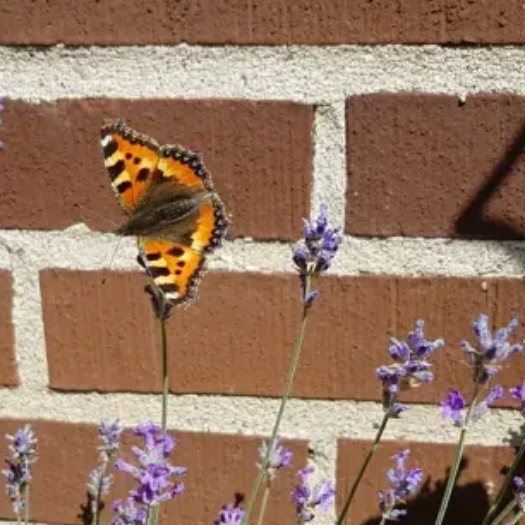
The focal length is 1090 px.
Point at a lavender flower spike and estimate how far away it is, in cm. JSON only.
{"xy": [316, 253], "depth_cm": 31.2}
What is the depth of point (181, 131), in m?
0.346
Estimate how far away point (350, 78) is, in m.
0.333
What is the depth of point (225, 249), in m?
0.359
